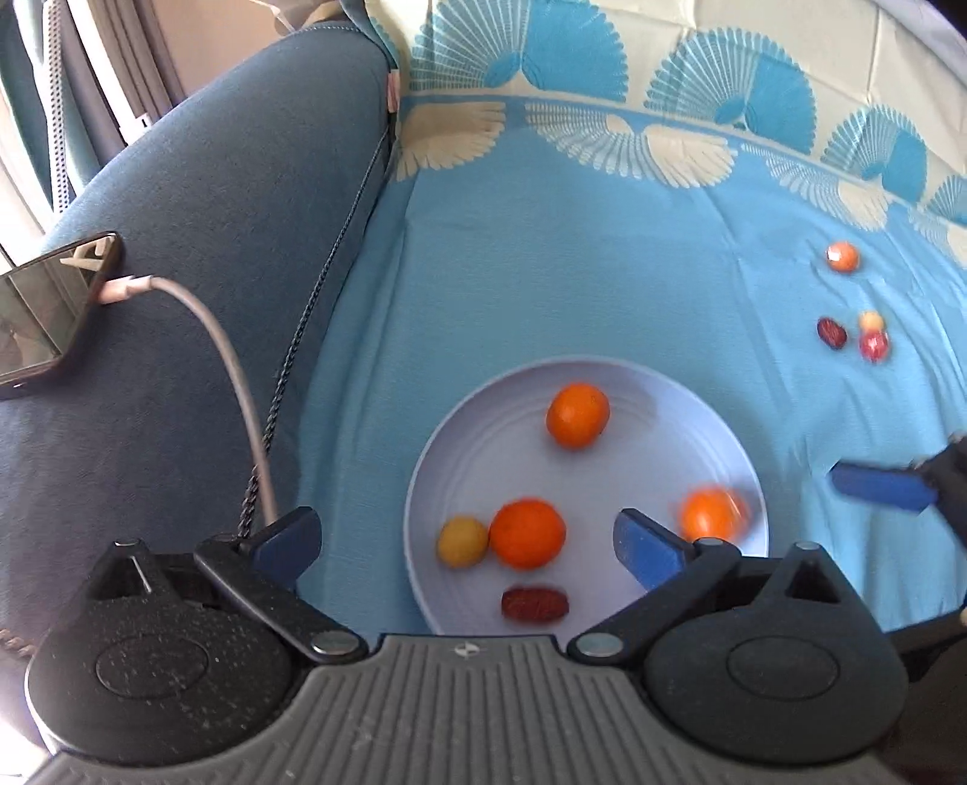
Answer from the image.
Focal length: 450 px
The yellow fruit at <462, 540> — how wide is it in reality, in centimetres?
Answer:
approximately 2.6 centimetres
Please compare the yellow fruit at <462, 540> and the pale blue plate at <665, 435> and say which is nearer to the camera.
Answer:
the yellow fruit
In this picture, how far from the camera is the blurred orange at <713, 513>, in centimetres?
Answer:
approximately 20.3 centimetres
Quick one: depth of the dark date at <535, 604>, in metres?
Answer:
approximately 0.201 metres
